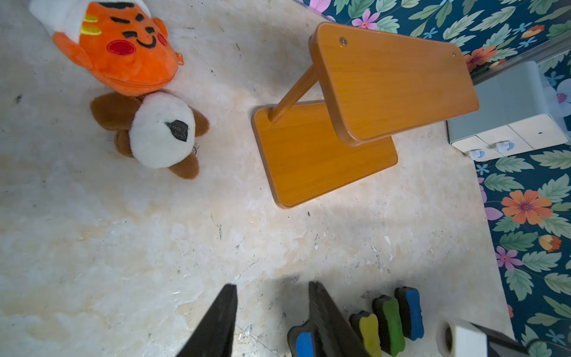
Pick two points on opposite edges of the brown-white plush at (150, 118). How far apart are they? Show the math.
True size: about 6.7 cm
Edges: (137, 159), (159, 92)
Size in pixels = sqrt((159 - 137)^2 + (159 - 92)^2) = 71 px
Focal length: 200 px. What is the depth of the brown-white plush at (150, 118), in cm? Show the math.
Distance = focal length * true size / size in pixels = 200 * 6.7 / 71 = 18.9 cm
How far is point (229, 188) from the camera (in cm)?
24.9
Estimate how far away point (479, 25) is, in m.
0.48
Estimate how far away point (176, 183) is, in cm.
22.2
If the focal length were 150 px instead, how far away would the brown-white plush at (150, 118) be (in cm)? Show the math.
Distance = focal length * true size / size in pixels = 150 * 6.7 / 71 = 14.2 cm
